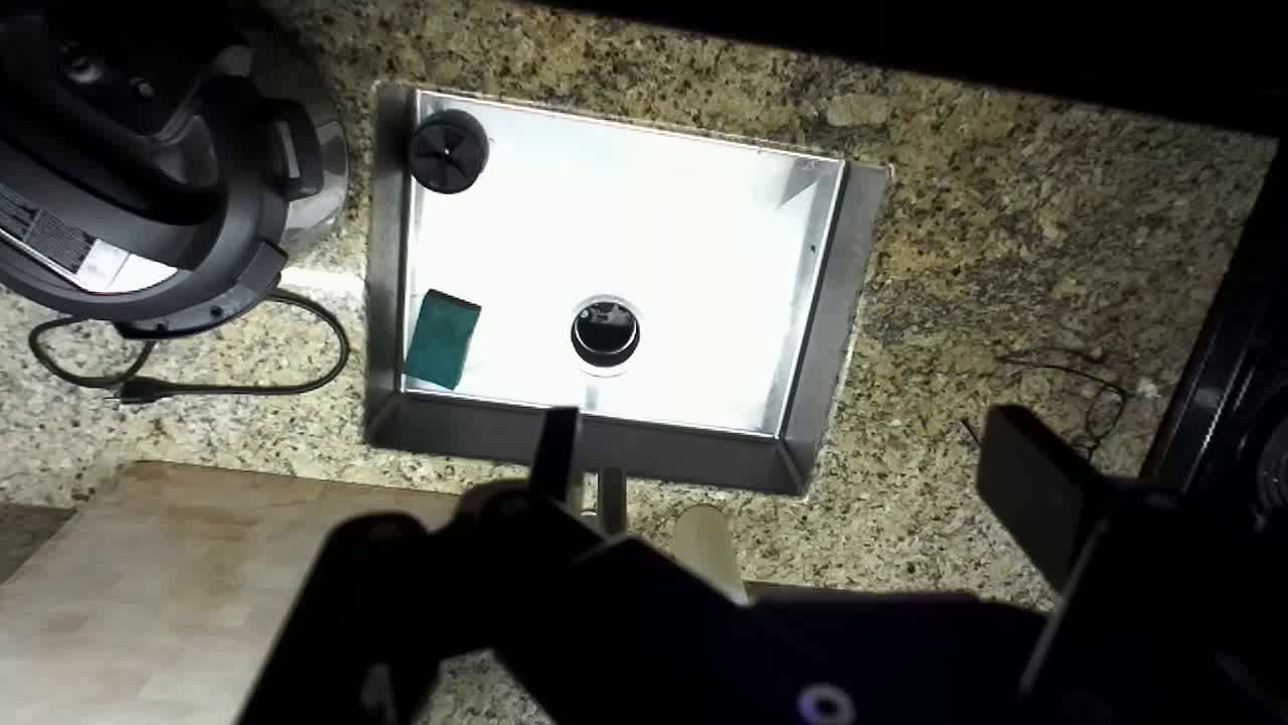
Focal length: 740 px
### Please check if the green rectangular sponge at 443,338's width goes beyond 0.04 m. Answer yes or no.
Yes

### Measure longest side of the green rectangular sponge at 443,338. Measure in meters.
0.120 m

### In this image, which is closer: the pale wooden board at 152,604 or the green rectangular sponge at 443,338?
The pale wooden board

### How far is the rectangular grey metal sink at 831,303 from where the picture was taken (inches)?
34.6 in

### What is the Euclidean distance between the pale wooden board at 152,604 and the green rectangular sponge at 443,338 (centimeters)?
41.9 cm

